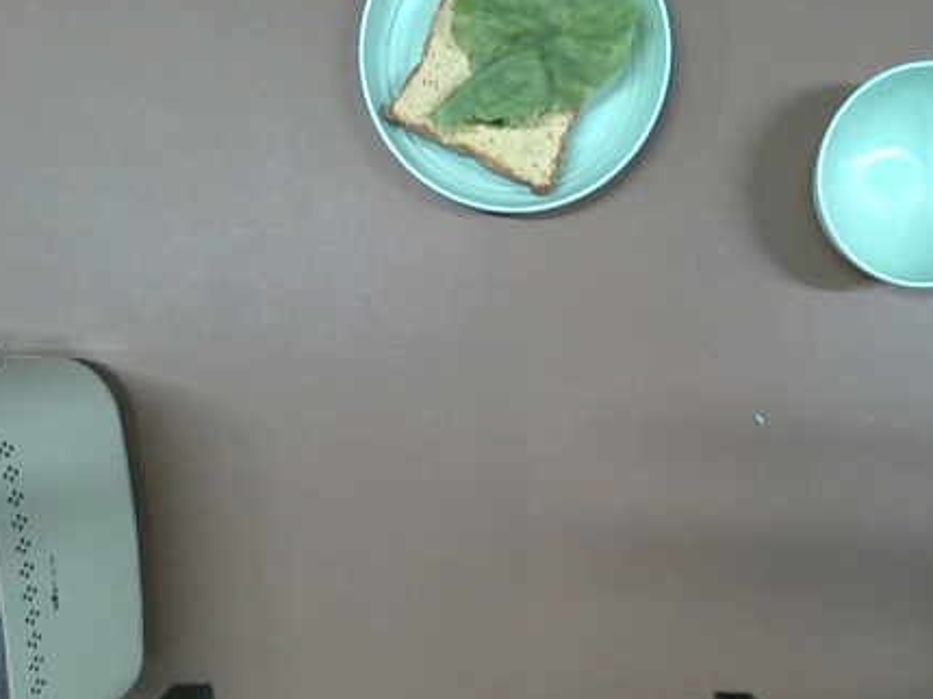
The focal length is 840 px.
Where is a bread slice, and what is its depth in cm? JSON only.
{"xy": [526, 155], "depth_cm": 54.0}
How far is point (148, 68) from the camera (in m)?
0.559
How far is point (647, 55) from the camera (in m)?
0.543
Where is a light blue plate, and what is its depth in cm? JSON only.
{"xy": [619, 118], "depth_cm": 55.0}
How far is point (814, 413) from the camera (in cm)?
57.9
